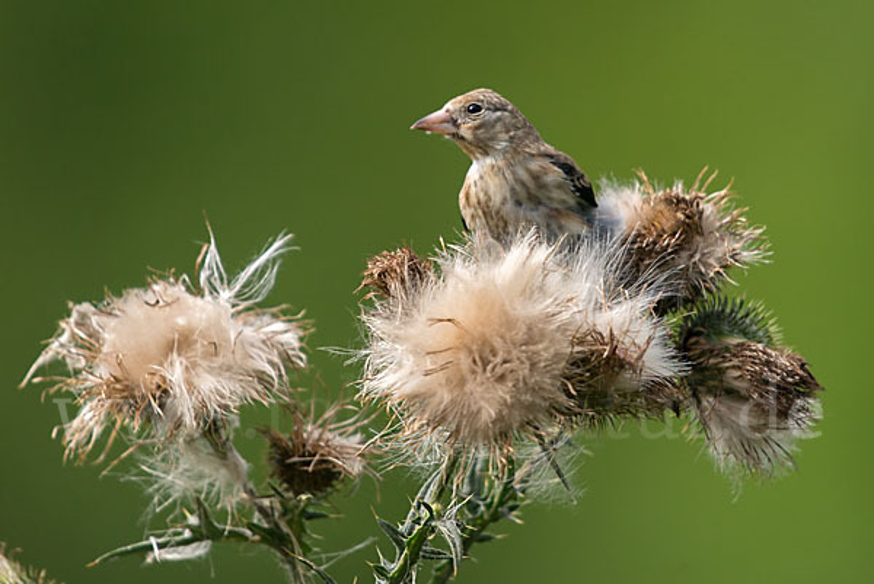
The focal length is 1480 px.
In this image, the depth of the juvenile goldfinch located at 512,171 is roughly 395 mm.
